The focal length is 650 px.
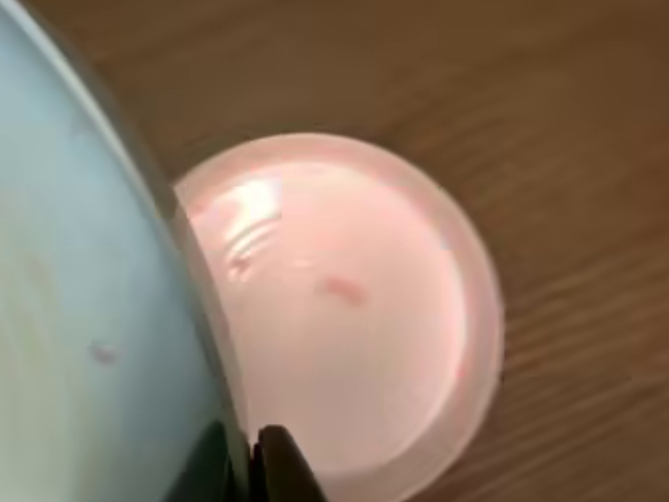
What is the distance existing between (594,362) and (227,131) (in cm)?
22.4

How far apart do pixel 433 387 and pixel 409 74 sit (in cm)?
16.7

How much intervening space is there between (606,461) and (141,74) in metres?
0.314

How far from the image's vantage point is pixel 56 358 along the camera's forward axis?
10.0 cm

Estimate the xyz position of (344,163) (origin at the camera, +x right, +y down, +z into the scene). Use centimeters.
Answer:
(0.4, -4.4, 32.7)

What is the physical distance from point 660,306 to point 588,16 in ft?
0.529

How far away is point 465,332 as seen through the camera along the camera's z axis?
326 millimetres

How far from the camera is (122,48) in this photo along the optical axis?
0.346m

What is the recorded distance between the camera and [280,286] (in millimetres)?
327

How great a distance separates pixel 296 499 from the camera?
7.0 cm

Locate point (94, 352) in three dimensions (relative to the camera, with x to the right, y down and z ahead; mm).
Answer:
(-38, 16, 99)

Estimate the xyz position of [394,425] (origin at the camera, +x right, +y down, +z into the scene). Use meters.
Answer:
(0.027, 0.084, 0.321)

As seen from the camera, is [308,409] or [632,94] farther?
[632,94]

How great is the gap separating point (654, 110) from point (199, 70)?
24.7cm

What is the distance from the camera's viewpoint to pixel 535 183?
0.357 metres

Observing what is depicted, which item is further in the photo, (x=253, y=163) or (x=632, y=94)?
(x=632, y=94)

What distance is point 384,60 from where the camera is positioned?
0.359m

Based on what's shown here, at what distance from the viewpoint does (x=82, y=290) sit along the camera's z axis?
97 millimetres

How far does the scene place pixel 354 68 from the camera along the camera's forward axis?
0.357 meters

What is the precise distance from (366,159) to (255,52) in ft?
0.302
